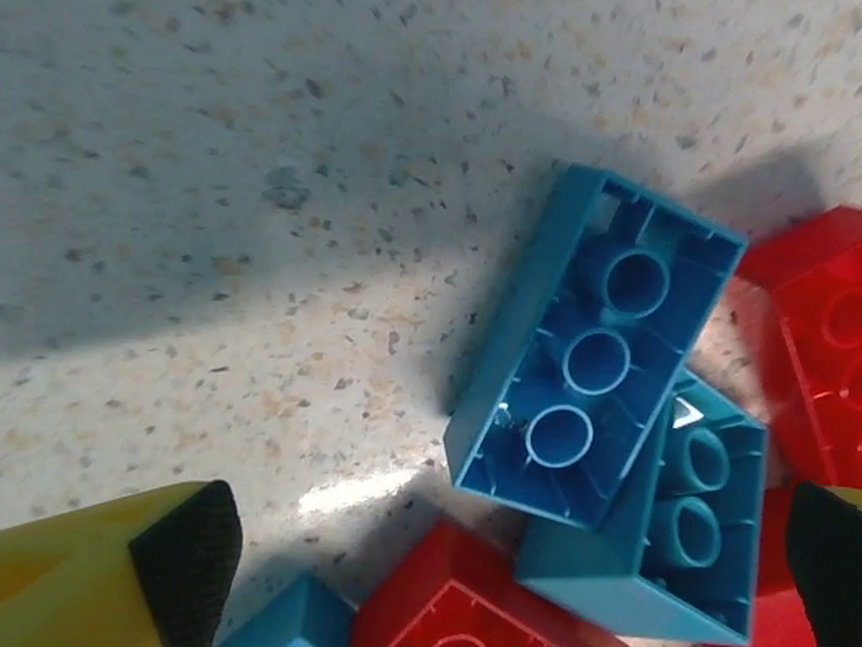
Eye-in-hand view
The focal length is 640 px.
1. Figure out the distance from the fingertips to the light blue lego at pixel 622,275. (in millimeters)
My estimate: 49 millimeters.
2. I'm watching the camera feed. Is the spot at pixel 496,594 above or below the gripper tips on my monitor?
The spot at pixel 496,594 appears below the gripper tips in the photo.
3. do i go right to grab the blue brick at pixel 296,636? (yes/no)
No.
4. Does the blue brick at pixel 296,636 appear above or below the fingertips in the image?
The blue brick at pixel 296,636 appears below the fingertips in the image.
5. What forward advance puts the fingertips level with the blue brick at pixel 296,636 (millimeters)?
That'd be 11 millimeters.
